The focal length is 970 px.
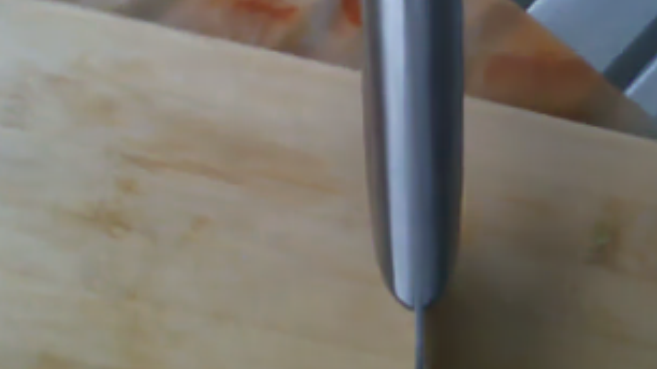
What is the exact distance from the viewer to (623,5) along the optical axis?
0.938 ft

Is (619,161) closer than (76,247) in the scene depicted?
Yes

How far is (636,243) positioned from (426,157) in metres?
0.137

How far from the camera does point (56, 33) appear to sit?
0.287 meters

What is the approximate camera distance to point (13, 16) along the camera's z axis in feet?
0.945

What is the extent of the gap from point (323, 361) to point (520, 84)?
0.331 ft

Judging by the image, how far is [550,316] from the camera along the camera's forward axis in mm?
276

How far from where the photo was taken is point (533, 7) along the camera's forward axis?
0.949ft

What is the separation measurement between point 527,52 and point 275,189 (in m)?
0.086

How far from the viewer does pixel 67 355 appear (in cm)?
29.4

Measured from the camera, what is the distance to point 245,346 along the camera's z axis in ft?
0.944

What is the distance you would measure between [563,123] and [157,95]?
0.383 feet

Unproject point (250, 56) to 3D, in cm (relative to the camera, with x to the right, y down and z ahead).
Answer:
(-2.2, -3.7, 28.0)

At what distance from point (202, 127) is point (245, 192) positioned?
2.2 cm

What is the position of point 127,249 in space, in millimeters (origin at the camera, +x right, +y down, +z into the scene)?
(-57, 18, 289)

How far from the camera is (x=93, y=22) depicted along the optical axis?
285 mm

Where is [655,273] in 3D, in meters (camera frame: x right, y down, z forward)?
(0.093, 0.026, 0.271)

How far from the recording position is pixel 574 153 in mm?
272

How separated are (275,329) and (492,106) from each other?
0.090 metres
